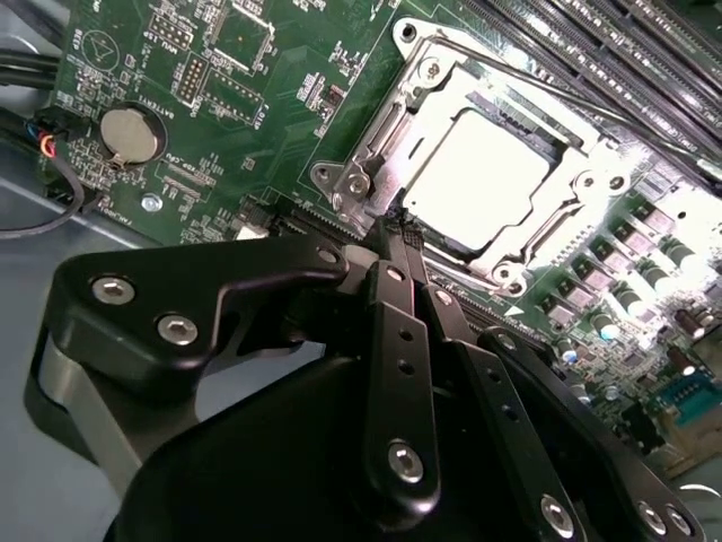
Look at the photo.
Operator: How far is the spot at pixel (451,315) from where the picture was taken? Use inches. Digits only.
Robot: 4.7
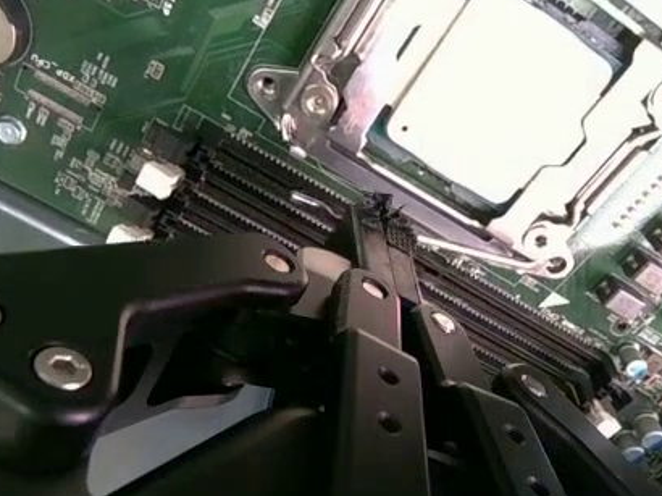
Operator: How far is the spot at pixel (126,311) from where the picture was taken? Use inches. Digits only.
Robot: 3.3
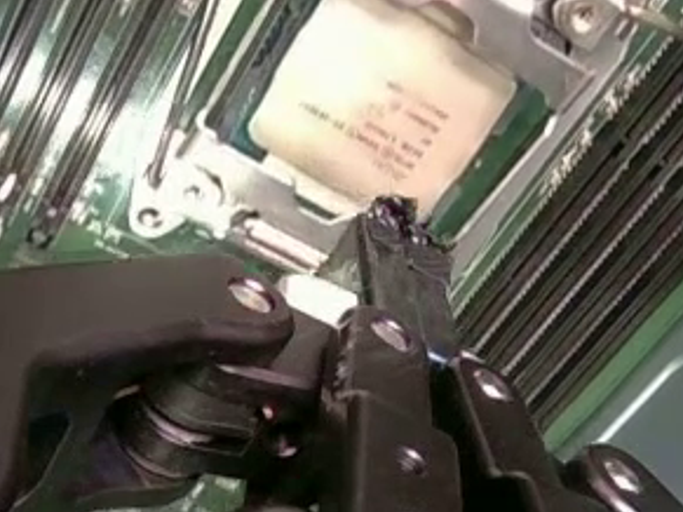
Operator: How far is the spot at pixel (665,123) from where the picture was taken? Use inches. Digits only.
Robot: 7.8
